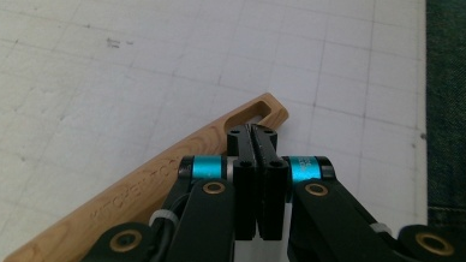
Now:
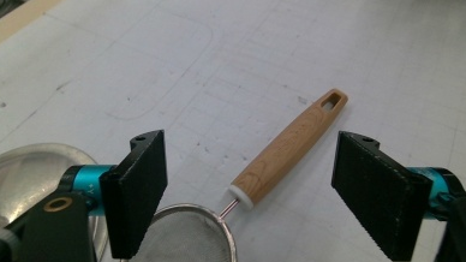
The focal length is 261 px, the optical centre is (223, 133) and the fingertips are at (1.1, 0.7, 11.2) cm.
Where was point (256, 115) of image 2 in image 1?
[42, 83]
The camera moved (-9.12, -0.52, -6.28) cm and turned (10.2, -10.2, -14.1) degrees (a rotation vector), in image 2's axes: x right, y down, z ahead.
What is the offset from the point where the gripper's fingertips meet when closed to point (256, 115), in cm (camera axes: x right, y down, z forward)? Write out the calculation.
Same point in image 1: (42, 83)
Lens distortion: small
Without the rotation = (42, 83) rotated by (-10.2, 10.2, 14.1) degrees = (117, 100)
Parallax in x = 117 - 256 = -139 px
Pixels from centre = 117 - 223 = -106 px
Depth = (focal length × move right - pixels from centre × move ahead) / parallax = (261 × (-9.12) - (-106) × (-6.28)) / (-139) = (-2380.32 - 665.68) / (-139) = -3046 / (-139) = 21.9 cm
Right of the camera = (x - centre x) × depth / focal length = (256 - 223) × 21.9 / 261 = 2.8 cm
Down from the camera = (y - centre y) × depth / focal length = (115 - 133) × 21.9 / 261 = -1.5 cm
From the fingertips = (right, down, depth) - fingertips = (2.8, -1.5, 21.9) - (1.1, 0.7, 11.2) = (1.7, -2.2, 10.7) cm
Between the fingers? no
